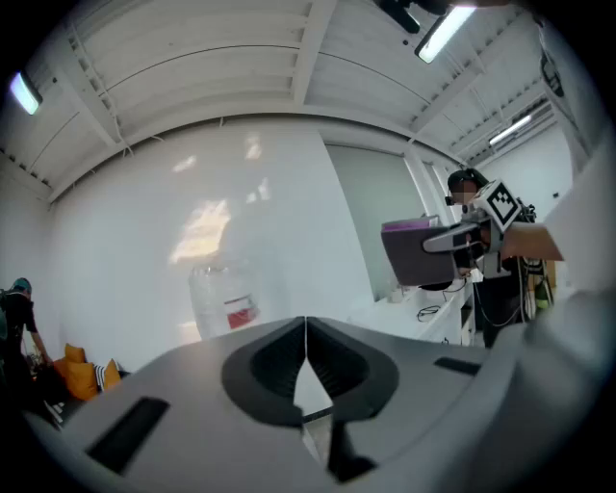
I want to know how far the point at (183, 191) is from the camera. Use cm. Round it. Approx. 89 cm
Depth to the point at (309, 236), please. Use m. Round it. Approx. 1.04 m
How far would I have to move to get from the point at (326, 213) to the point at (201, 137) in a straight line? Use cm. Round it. Approx. 143 cm
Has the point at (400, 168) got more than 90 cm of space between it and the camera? Yes
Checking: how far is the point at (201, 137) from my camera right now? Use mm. Approx. 1023 mm
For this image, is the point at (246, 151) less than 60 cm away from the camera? No
